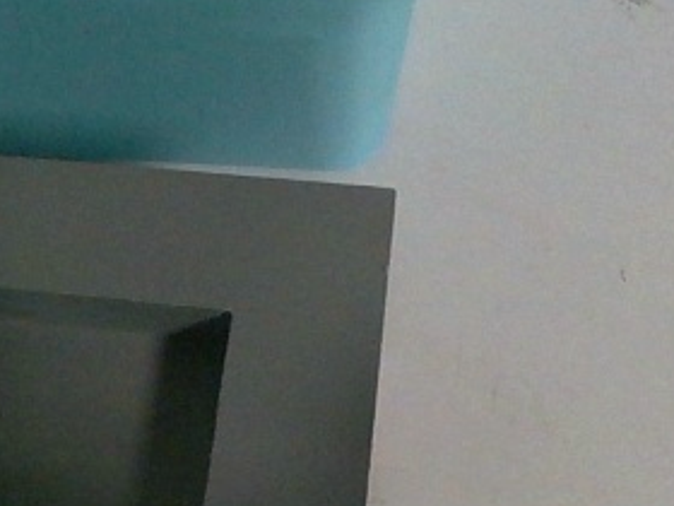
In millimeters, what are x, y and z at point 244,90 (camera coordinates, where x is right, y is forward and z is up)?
(-19, 195, 32)

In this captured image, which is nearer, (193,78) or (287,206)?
(287,206)

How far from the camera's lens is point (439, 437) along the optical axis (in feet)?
0.674

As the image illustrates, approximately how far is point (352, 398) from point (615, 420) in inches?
4.02

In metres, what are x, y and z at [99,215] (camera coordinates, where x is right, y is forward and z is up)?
(-0.034, 0.136, 0.005)

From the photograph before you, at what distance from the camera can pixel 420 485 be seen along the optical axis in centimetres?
20.1

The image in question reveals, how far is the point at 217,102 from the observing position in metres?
0.199

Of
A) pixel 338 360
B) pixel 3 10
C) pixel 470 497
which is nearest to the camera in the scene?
pixel 338 360

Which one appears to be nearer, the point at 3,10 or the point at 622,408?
the point at 3,10

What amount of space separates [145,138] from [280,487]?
0.118 meters

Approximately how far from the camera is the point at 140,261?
0.133m

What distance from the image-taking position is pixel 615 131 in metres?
0.234

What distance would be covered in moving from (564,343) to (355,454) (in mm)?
104

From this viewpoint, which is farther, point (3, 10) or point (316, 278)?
point (3, 10)

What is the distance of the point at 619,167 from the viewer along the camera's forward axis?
23.0 centimetres

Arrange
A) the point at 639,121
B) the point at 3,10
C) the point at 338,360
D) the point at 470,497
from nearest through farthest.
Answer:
the point at 338,360 < the point at 3,10 < the point at 470,497 < the point at 639,121

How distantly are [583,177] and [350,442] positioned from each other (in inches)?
5.05

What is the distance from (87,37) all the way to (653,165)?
0.435ft

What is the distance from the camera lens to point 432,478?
0.202 meters

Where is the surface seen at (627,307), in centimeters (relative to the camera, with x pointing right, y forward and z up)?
(6.4, 21.6, -1.2)

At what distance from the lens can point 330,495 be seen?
11.8cm

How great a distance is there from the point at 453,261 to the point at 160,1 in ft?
0.298

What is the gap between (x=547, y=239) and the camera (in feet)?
0.732
